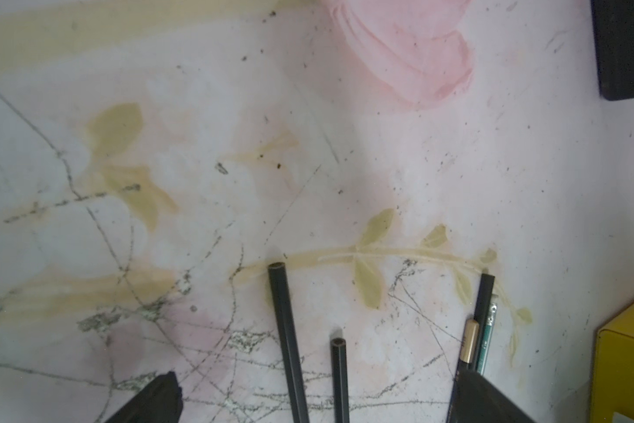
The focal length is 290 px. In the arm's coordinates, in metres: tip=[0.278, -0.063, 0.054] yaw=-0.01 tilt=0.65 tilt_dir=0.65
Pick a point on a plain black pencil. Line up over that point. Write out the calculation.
Plain black pencil: at (278, 279)
Going straight down, the gripper lands at: (273, 342)
Error right in the picture ≈ 0.001 m
Error up in the picture ≈ 0.027 m
Picture right, in the arm's axes = (cos(yaw), sin(yaw)) = (cos(-0.01), sin(-0.01)) = (1.000, -0.010)
Picture up, in the arm's axes = (-sin(yaw), cos(yaw)) = (0.010, 1.000)
Move = error right * picture right + error up * picture up = 0.001 * (1.000, -0.010) + 0.027 * (0.010, 1.000) = (0.001, 0.027) m
New position = tip + move = (0.278, -0.063) + (0.001, 0.027) = (0.279, -0.036) m
Length of the move = sqrt(0.001^2 + 0.027^2) = 0.027 m
Lined up to begin with (within 0.02 m)? 0.027 >= 0.02, so no
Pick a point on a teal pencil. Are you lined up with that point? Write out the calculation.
Teal pencil: at (493, 301)
Going straight down, the gripper lands at: (273, 342)
Error right in the picture ≈ 0.166 m
Error up in the picture ≈ -0.012 m (measured in the arm's xy plane; from this camera angle, the point appears above the landing spot)
Picture right, in the arm's axes = (cos(yaw), sin(yaw)) = (cos(-0.01), sin(-0.01)) = (1.000, -0.010)
Picture up, in the arm's axes = (-sin(yaw), cos(yaw)) = (0.010, 1.000)
Move = error right * picture right + error up * picture up = 0.166 * (1.000, -0.010) + (-0.012) * (0.010, 1.000) = (0.166, -0.014) m
New position = tip + move = (0.278, -0.063) + (0.166, -0.014) = (0.444, -0.077) m
Length of the move = sqrt(0.166^2 + (-0.014)^2) = 0.167 m
Lined up (within 0.02 m)? 0.167 >= 0.02, so no
